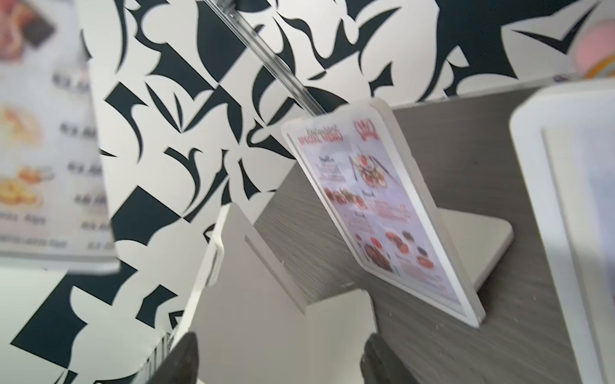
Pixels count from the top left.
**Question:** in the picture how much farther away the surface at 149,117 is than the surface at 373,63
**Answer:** 10.3 cm

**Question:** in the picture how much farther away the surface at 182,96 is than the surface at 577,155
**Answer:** 63.7 cm

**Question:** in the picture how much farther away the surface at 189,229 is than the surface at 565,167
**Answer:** 68.5 cm

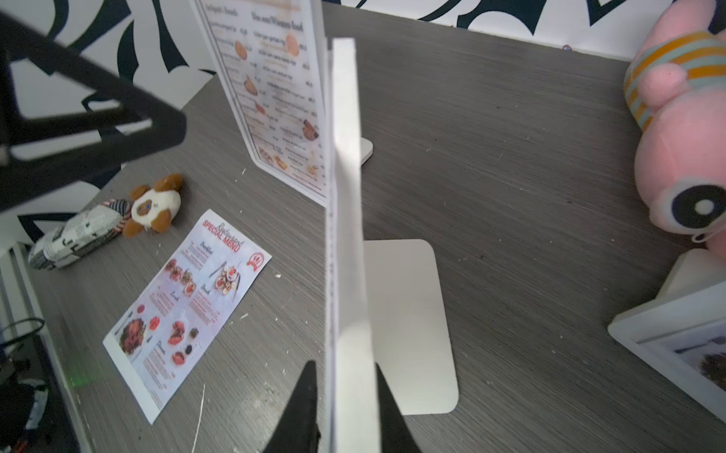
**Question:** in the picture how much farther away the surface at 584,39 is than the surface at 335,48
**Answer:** 25.4 cm

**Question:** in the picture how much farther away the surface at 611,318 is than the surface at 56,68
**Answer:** 12.0 cm

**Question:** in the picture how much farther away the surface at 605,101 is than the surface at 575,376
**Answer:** 8.8 cm

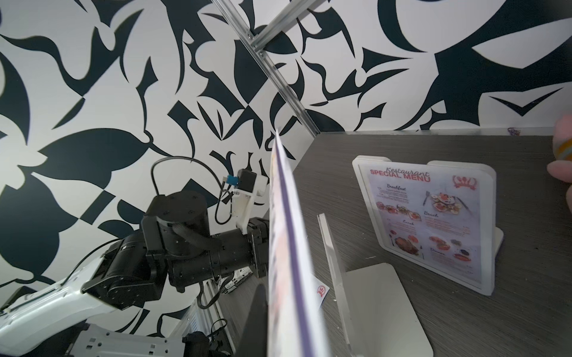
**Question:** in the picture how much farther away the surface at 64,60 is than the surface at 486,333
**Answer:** 21.6 cm

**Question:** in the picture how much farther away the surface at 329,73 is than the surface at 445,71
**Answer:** 19.2 cm

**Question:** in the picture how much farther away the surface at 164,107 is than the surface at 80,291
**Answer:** 35.1 cm

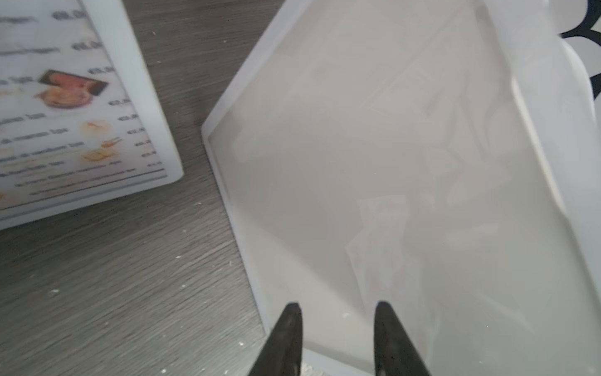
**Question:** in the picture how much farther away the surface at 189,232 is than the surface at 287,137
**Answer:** 7.7 cm

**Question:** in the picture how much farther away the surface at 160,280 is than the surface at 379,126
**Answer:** 11.3 cm

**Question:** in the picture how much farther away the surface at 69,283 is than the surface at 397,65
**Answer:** 11.3 cm

